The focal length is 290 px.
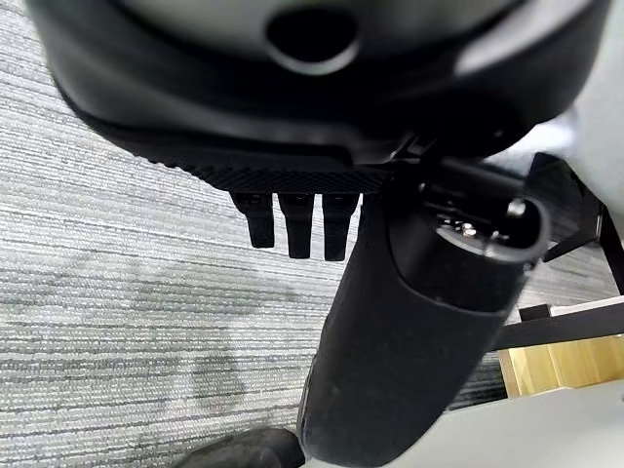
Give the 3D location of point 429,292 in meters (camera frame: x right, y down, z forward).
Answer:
(0.022, 0.010, 0.062)

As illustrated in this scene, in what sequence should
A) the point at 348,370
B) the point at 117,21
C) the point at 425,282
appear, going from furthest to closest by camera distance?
the point at 348,370 → the point at 425,282 → the point at 117,21

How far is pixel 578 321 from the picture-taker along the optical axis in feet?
0.874

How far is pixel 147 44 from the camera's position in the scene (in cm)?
4.3

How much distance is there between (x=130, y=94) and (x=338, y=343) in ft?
0.233

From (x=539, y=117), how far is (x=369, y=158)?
33mm

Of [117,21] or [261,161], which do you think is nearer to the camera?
[117,21]

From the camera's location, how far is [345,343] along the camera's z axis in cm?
7.9

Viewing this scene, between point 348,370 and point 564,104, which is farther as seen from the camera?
point 348,370

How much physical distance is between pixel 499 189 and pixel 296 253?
149mm

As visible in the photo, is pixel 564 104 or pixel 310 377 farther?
pixel 310 377

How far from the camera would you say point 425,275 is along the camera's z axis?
0.061m

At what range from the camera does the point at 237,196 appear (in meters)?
0.109

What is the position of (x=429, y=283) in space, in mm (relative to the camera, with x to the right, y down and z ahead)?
(21, 8, 61)

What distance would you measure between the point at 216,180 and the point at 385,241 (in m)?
0.045

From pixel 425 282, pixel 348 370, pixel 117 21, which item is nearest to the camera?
pixel 117 21

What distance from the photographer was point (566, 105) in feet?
0.202

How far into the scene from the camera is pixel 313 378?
0.096m

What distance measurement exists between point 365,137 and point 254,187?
0.118 feet

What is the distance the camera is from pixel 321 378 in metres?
0.090

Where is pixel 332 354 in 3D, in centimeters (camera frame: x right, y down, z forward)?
(0.2, 3.1, 8.4)

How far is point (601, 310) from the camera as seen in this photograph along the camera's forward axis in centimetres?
25.6
